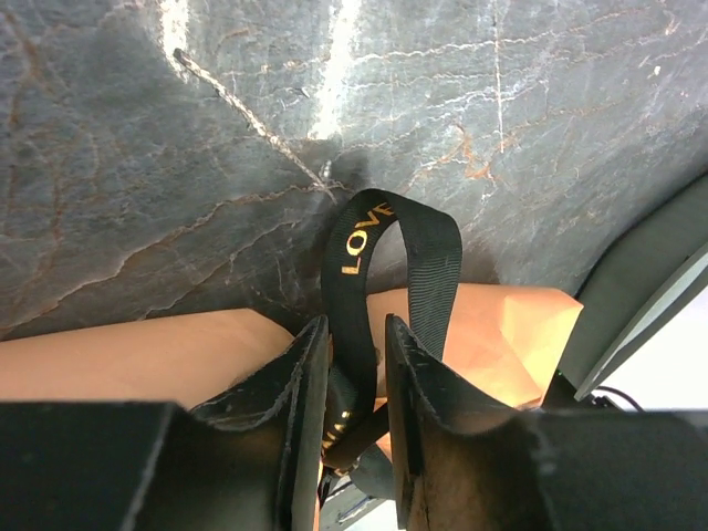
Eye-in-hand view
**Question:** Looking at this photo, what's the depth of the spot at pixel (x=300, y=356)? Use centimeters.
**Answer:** approximately 10.3 centimeters

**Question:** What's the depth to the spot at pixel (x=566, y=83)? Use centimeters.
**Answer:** approximately 19.1 centimeters

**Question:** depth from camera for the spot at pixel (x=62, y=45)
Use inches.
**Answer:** approximately 3.2 inches

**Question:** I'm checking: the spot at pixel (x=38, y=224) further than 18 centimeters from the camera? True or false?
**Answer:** false

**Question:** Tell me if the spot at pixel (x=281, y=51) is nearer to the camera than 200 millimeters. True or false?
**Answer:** true

